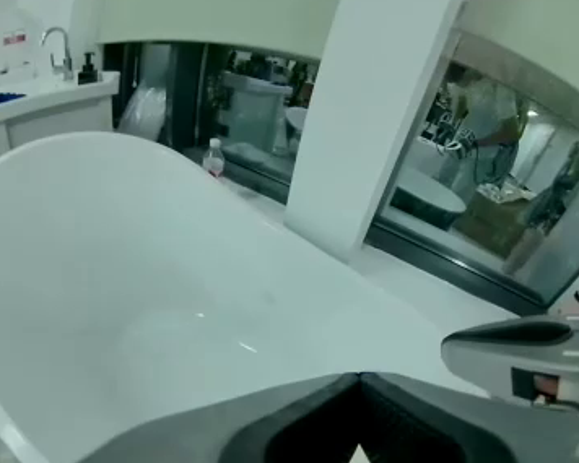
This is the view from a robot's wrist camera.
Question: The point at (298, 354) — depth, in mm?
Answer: 656 mm.

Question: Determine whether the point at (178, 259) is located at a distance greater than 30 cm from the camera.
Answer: yes

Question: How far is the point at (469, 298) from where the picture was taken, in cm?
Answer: About 62.9 cm from the camera.

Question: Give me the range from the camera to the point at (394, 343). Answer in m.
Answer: Around 0.490 m.

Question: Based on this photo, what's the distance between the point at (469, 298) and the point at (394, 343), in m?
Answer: Estimated: 0.369 m.

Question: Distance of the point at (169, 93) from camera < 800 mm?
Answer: no

